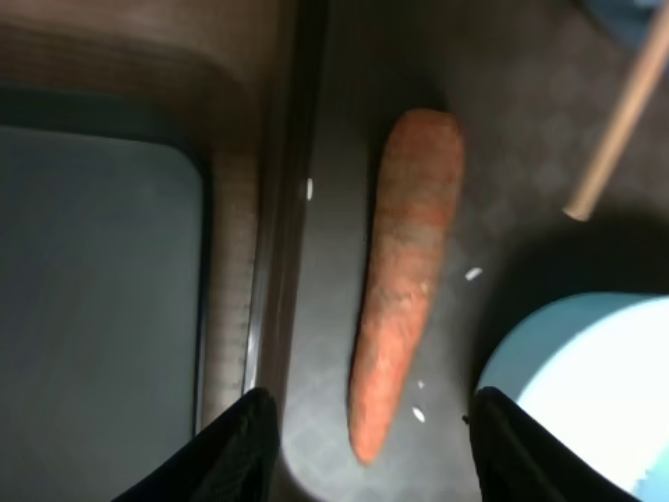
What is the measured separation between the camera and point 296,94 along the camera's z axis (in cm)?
15.8

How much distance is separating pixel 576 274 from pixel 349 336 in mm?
96

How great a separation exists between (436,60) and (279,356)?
12.2 centimetres

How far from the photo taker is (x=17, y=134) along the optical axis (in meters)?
0.153

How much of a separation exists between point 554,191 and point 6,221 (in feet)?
0.638

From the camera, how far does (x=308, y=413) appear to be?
0.177 m

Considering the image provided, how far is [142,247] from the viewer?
0.162 m

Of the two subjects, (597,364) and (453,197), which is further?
(597,364)

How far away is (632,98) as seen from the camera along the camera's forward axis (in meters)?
0.102

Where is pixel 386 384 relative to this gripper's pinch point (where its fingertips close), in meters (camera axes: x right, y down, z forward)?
(0.012, 0.013, 0.063)

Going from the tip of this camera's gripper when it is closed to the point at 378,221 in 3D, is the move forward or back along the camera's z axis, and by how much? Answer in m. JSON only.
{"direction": "forward", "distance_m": 0.054}

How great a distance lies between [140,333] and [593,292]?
177mm

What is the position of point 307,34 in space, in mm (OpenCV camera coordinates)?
(-9, -74, 155)

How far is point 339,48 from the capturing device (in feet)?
0.511

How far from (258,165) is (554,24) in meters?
0.119

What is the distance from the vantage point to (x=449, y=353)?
17.8 cm

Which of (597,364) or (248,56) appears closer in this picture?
(248,56)

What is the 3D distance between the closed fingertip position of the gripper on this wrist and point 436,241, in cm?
6.7

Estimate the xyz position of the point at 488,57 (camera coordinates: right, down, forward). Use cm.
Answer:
(5.6, -7.0, 16.0)

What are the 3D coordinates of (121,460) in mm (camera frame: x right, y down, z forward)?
(-79, 79, 174)

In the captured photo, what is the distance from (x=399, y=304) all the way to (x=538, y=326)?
5.6 centimetres

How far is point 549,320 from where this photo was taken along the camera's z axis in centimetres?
15.9

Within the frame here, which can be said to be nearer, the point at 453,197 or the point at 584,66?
the point at 453,197

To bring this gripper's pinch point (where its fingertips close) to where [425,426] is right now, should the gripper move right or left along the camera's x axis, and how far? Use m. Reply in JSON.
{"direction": "right", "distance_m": 0.031}

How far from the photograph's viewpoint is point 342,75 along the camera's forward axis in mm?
157
